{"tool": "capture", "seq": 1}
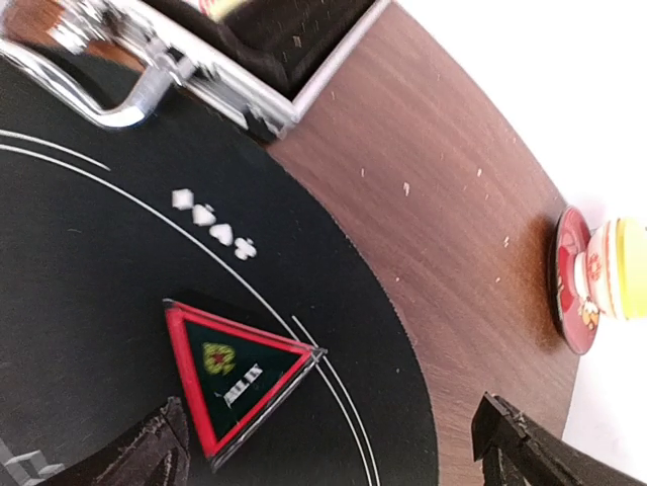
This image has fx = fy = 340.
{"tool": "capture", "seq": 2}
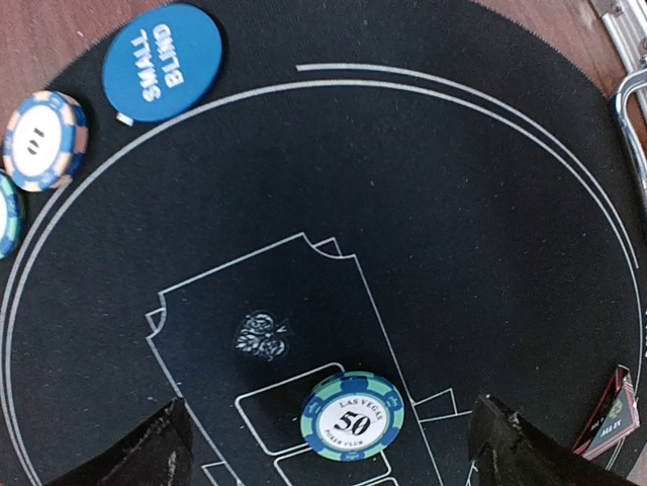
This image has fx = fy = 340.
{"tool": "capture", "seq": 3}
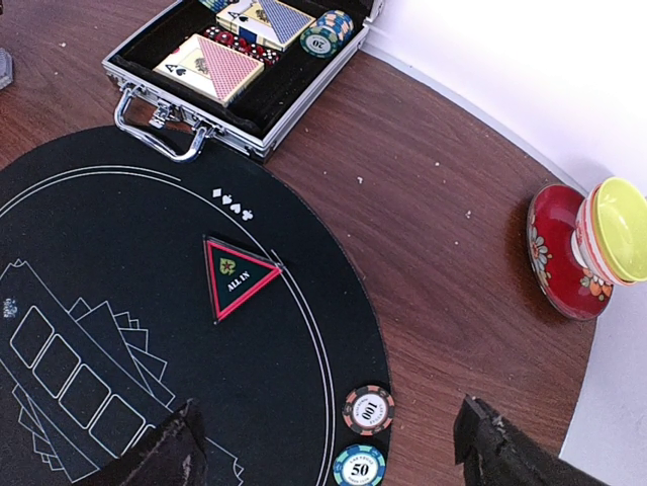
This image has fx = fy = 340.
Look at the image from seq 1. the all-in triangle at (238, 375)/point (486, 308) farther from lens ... point (486, 308)
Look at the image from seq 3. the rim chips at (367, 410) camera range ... 0.24 meters
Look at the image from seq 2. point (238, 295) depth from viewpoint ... 0.12 meters
